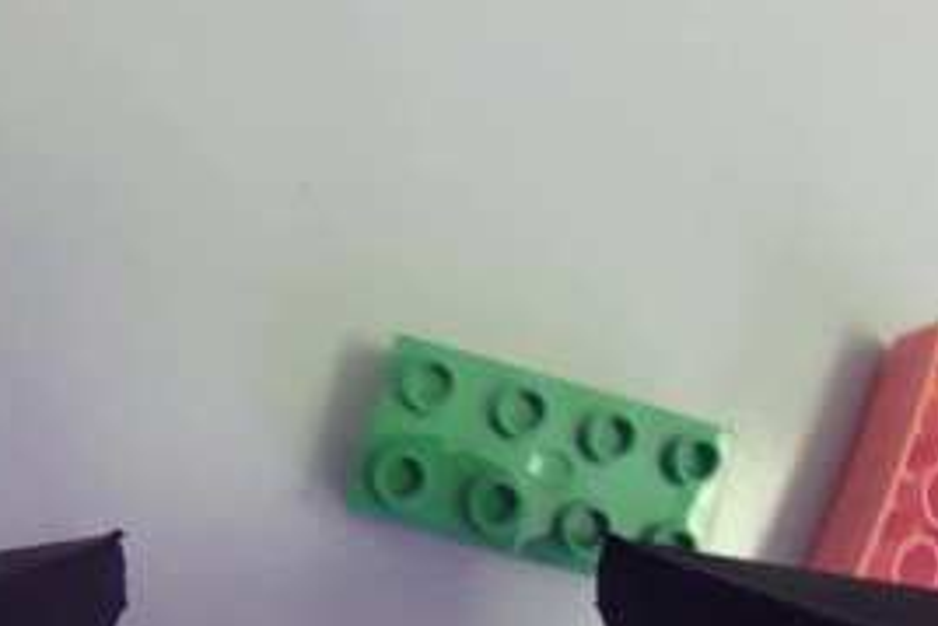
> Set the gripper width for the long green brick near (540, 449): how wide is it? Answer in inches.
about 1.2 inches
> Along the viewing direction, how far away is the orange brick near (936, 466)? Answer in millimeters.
about 126 millimeters
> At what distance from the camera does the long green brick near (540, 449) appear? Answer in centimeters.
about 13.1 centimeters
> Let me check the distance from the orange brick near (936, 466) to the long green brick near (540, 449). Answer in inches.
about 3.2 inches
